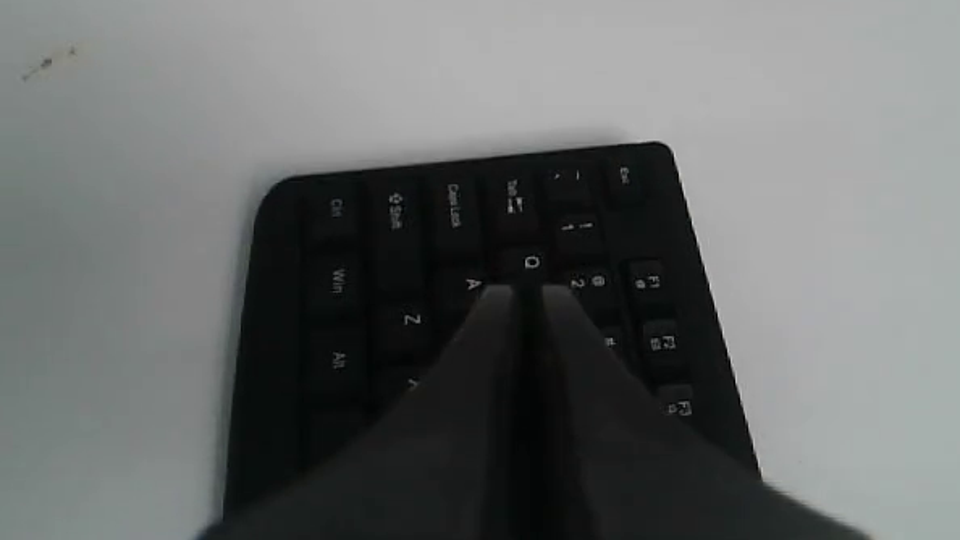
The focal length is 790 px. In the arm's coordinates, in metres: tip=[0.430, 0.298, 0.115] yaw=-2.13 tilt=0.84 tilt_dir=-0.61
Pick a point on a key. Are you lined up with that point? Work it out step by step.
Key: at (335, 366)
Spot straight below the gripper: (485, 480)
Gap right in the picture ≈ -0.044 m
Gap up in the picture ≈ 0.028 m
Picture right, in the arm's axes = (cos(yaw), sin(yaw)) = (cos(-2.13), sin(-2.13)) = (-0.531, -0.848)
Picture up, in the arm's axes = (-sin(yaw), cos(yaw)) = (0.848, -0.531)
Move = gap right * picture right + gap up * picture up = -0.044 * (-0.531, -0.848) + 0.028 * (0.848, -0.531) = (0.047, 0.022) m
New position = tip + move = (0.430, 0.298) + (0.047, 0.022) = (0.477, 0.320) m
Distance to move = sqrt(0.047^2 + 0.022^2) = 0.052 m
Lined up (within 0.02 m)? 0.052 >= 0.02, so no
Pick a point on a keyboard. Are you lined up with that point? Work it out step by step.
Keyboard: at (372, 261)
Spot straight below the gripper: (485, 480)
Gap right in the picture ≈ -0.037 m
Gap up in the picture ≈ 0.061 m
Picture right, in the arm's axes = (cos(yaw), sin(yaw)) = (cos(-2.13), sin(-2.13)) = (-0.531, -0.848)
Picture up, in the arm's axes = (-sin(yaw), cos(yaw)) = (0.848, -0.531)
Move = gap right * picture right + gap up * picture up = -0.037 * (-0.531, -0.848) + 0.061 * (0.848, -0.531) = (0.071, -0.001) m
New position = tip + move = (0.430, 0.298) + (0.071, -0.001) = (0.501, 0.297) m
Distance to move = sqrt(0.071^2 + (-0.001)^2) = 0.071 m
Lined up (within 0.02 m)? 0.071 >= 0.02, so no
